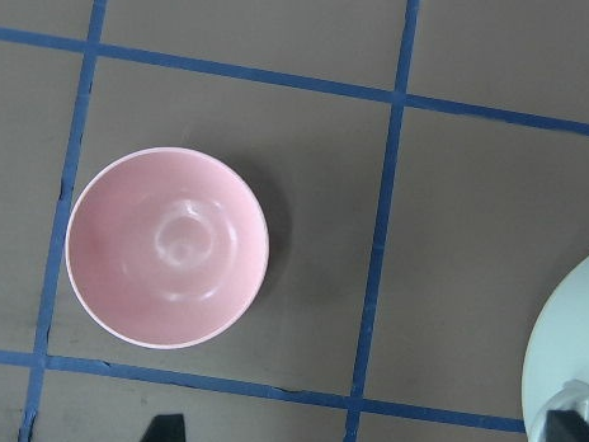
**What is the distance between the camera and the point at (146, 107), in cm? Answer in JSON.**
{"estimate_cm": 45.5}

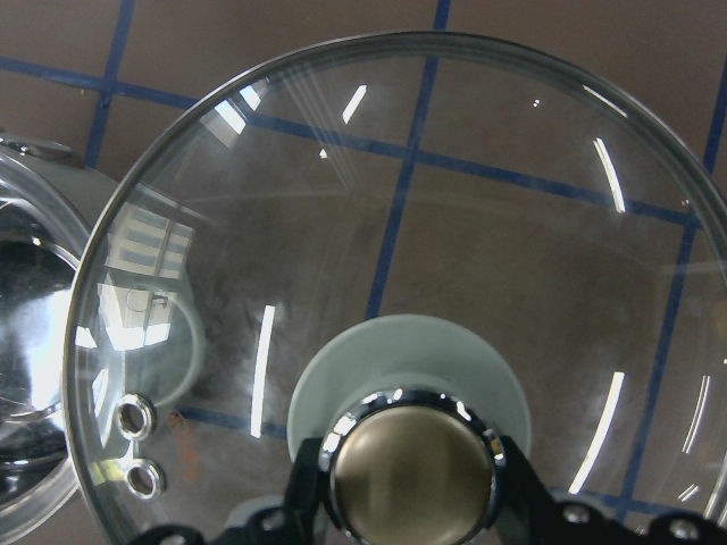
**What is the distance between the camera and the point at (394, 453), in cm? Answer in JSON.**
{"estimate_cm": 13.3}

